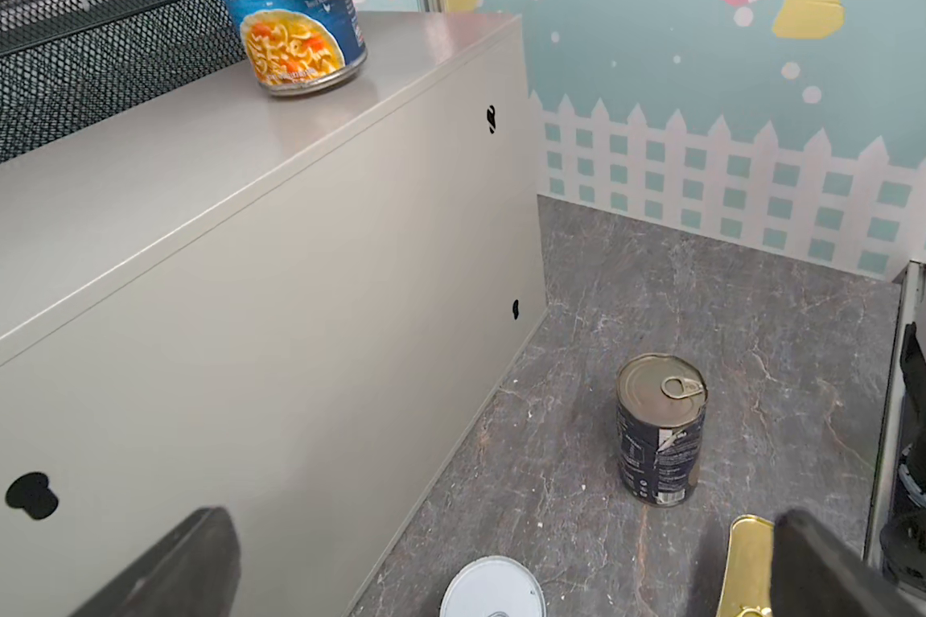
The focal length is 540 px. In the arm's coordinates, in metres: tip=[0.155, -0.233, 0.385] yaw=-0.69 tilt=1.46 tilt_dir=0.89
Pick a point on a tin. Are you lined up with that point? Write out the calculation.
Tin: at (300, 19)
Going straight down, the gripper lands: below the picture
Gap right in the picture ~ -0.122 m
Gap up in the picture ~ 0.322 m
Picture right, in the arm's axes = (cos(yaw), sin(yaw)) = (cos(-0.69), sin(-0.69)) = (0.771, -0.637)
Picture up, in the arm's axes = (-sin(yaw), cos(yaw)) = (0.637, 0.771)
Move = gap right * picture right + gap up * picture up = -0.122 * (0.771, -0.637) + 0.322 * (0.637, 0.771) = (0.111, 0.326) m
Goal = tip + move = (0.155, -0.233) + (0.111, 0.326) = (0.266, 0.093) m
Length of the move = sqrt(0.111**2 + 0.326**2) = 0.344 m
Lined up (within 0.02 m)? 0.344 >= 0.02, so no
